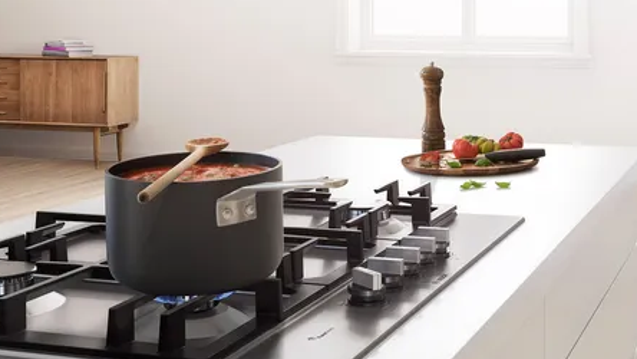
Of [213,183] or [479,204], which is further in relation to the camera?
[479,204]

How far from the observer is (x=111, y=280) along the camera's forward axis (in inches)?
41.9

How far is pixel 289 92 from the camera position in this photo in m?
7.36

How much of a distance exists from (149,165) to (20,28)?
23.7 feet

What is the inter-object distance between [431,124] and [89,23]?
5829mm

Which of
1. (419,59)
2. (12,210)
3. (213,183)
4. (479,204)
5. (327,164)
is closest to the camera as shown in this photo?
(213,183)

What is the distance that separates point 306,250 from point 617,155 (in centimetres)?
119

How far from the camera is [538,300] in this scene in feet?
4.15

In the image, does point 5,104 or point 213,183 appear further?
point 5,104

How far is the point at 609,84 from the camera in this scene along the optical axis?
6.63 metres

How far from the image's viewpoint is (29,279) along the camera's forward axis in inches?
39.5

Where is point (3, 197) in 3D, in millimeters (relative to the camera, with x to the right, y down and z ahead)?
(-1778, 101, 6253)

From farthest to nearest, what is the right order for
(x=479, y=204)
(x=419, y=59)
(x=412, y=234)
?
(x=419, y=59), (x=479, y=204), (x=412, y=234)

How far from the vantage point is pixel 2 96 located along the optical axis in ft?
23.8

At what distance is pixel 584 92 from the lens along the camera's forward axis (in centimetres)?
668

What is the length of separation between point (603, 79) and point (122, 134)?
126 inches

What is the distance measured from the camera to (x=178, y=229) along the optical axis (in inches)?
35.4

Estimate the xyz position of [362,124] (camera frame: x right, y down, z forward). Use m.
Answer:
(0.29, -0.36, 7.21)

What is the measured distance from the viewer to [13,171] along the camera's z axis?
7.23 m

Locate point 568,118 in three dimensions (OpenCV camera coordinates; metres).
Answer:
(1.53, -0.37, 6.74)

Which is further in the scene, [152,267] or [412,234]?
[412,234]

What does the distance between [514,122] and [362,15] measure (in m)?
1.24

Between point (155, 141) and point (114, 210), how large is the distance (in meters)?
6.85
